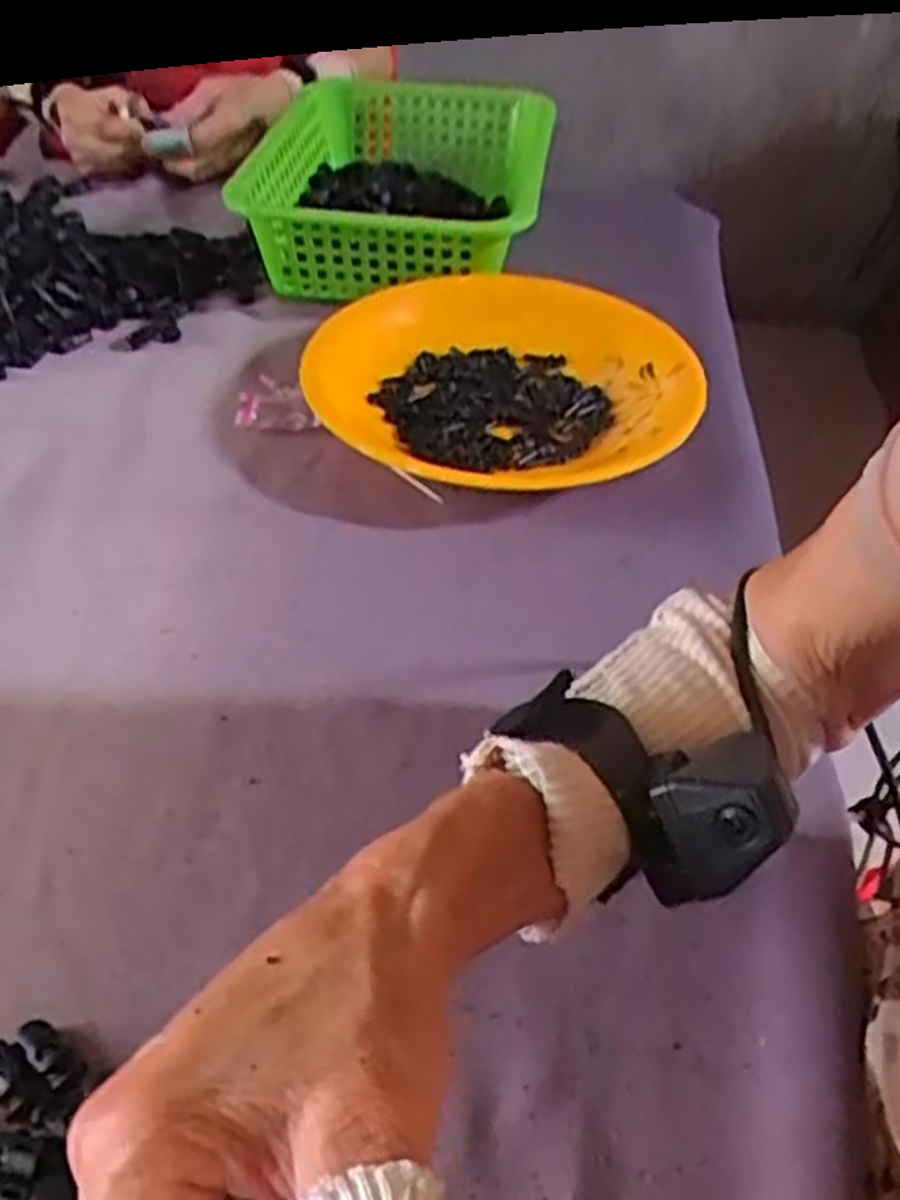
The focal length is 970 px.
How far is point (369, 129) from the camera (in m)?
0.755
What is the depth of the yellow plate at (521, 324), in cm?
61.8
